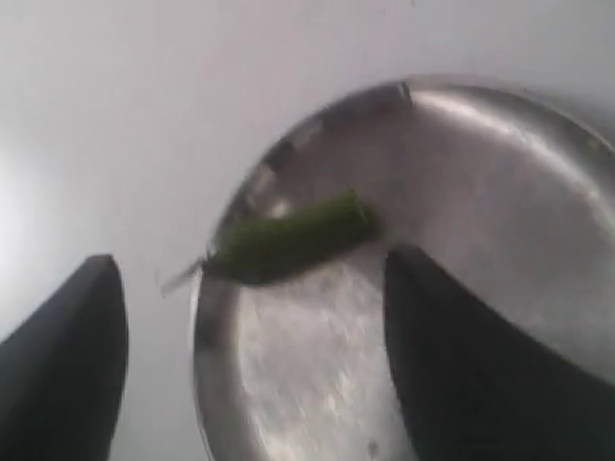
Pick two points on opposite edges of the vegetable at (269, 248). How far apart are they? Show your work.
True size ≈ 4.0 cm
Edge pixels: (261, 218), (279, 283)
Size in the image = √((279 - 261)² + (283 - 218)²) = 67 px
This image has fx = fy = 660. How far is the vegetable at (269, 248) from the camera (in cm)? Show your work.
Depth = focal length · true size / size in the image = 660 · 4.0 / 67 = 39.4 cm
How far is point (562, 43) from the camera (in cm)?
36.6
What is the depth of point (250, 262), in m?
0.394
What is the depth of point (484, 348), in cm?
8.5
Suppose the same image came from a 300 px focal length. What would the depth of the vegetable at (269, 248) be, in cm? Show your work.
Depth = focal length · true size / size in the image = 300 · 4.0 / 67 = 17.9 cm
